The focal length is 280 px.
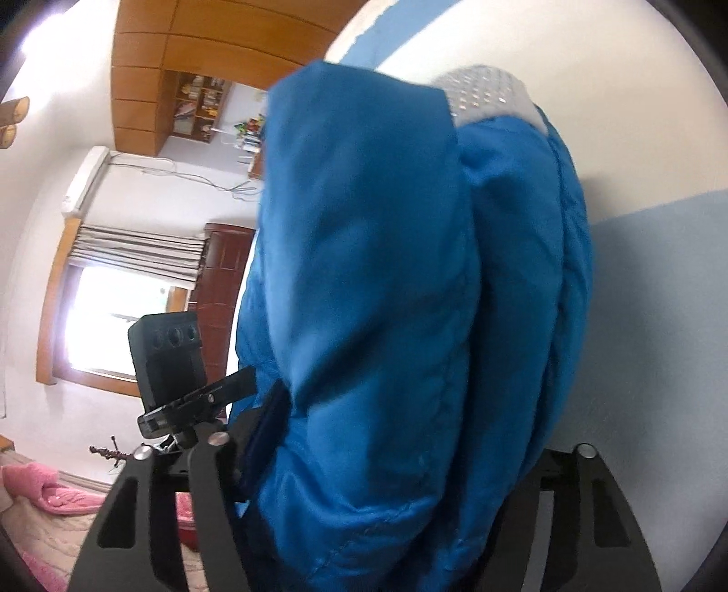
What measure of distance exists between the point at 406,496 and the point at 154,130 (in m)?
3.37

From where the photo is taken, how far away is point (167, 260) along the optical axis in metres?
2.13

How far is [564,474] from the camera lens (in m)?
0.06

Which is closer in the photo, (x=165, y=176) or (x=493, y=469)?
(x=493, y=469)

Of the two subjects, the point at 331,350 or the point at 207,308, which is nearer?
the point at 331,350

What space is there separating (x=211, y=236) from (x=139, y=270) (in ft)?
2.62

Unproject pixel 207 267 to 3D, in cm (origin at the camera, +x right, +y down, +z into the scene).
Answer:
(-143.8, -38.8, 232.5)

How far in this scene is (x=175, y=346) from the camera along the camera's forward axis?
20.1 centimetres

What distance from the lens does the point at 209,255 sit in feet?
7.68

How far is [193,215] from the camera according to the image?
240.4cm

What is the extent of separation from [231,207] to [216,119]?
1152 mm

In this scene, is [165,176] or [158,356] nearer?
[158,356]

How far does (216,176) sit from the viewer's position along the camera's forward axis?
8.364 feet

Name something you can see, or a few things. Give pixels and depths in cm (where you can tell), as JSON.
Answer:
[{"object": "rolled blind", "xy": [138, 252], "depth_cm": 197.3}, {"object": "pink blanket", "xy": [41, 490]}]

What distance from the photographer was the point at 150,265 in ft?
6.69

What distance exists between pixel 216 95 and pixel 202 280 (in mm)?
1983

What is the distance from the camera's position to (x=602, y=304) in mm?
75

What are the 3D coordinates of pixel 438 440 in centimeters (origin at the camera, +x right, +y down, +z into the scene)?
(1.7, 2.9, 5.6)
